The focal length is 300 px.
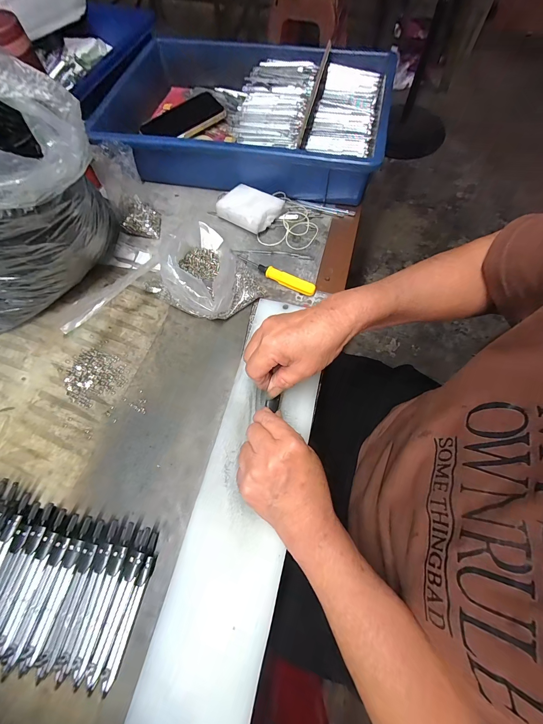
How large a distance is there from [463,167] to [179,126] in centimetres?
134.5

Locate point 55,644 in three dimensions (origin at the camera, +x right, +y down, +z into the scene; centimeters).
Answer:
(-17.9, 23.4, 24.6)

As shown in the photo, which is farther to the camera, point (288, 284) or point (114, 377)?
point (288, 284)

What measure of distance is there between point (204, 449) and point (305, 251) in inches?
11.58

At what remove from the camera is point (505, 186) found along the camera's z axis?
4.111ft

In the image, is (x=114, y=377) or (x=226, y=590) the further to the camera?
(x=114, y=377)

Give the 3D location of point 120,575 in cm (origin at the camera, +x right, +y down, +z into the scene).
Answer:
(-13.1, 18.5, 25.7)

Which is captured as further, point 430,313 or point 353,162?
point 353,162

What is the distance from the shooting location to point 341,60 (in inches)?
19.02

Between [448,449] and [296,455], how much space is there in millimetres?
121

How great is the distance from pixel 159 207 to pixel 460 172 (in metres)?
1.449

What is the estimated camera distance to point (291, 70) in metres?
0.486

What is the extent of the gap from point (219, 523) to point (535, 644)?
0.737 ft

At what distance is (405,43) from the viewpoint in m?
1.467

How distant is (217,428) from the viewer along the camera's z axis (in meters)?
0.323

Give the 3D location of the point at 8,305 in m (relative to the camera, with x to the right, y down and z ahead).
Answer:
(-0.301, -0.064, 0.339)

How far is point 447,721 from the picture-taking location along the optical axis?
0.185 m

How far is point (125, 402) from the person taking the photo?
1.108 ft

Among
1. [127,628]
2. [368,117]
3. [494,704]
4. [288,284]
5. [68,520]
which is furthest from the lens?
[368,117]

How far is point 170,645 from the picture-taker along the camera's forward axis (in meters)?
0.245

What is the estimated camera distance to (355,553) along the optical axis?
240 millimetres

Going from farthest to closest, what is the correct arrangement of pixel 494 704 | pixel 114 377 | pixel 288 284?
pixel 288 284
pixel 114 377
pixel 494 704

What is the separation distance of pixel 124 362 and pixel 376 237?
1.179 m
